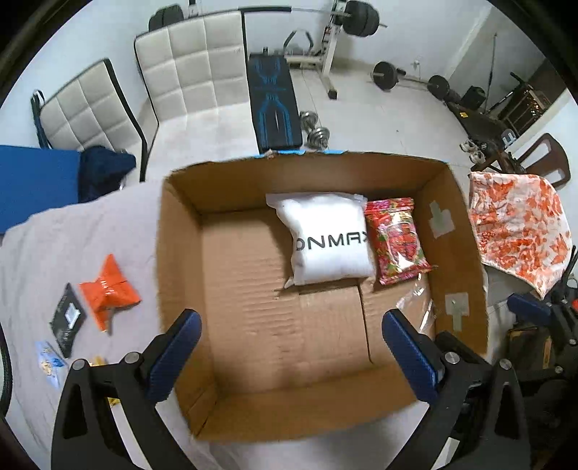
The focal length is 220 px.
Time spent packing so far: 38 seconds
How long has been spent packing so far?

38 seconds

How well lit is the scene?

The scene is brightly lit, and most of the objects are easy to see.

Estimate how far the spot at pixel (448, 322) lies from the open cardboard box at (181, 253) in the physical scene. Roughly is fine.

350 mm.

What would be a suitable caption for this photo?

A gripper reaches over an open cardboard box holding a couple of packages, with gym equipment in the background.

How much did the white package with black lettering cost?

The photo doesn't show a price, so I can't tell what it cost.

